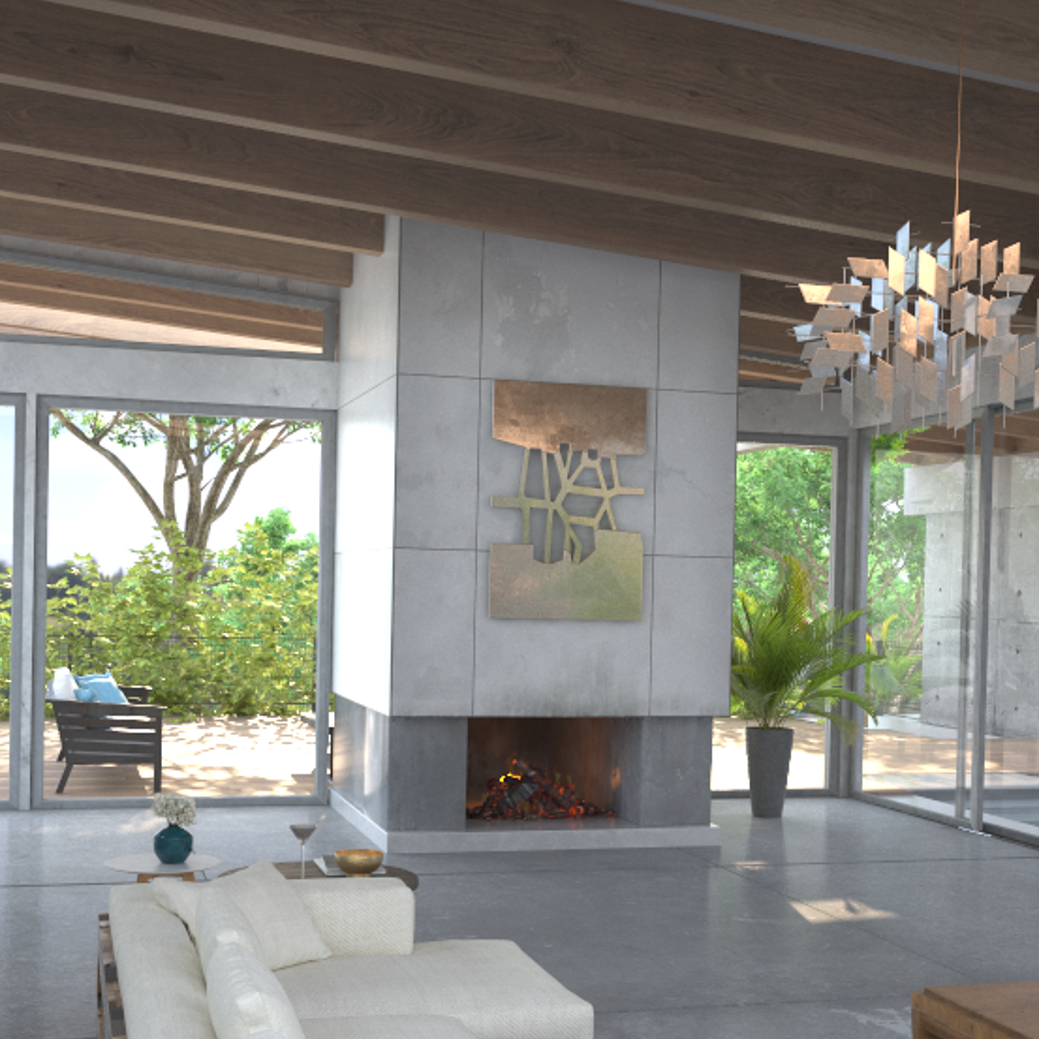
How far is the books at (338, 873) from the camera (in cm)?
624.9
